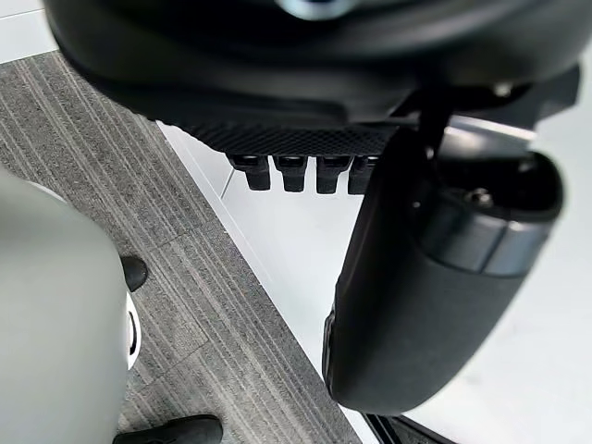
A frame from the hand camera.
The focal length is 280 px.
Between the spot at [293, 178] and the spot at [564, 77], which is at greater depth?
=> It would be the spot at [293, 178].
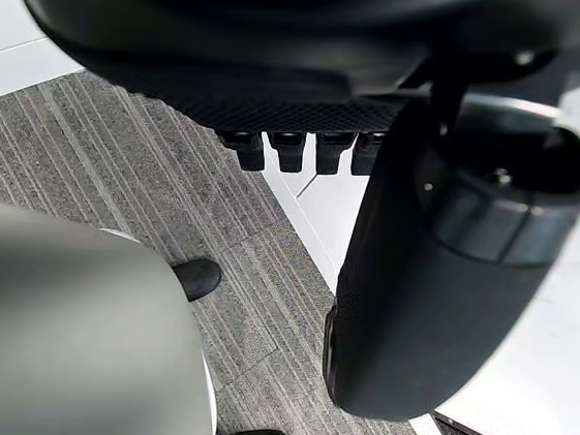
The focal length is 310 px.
Between the spot at [53, 423] and the spot at [119, 166], which is at greater depth?
=> It would be the spot at [119, 166].
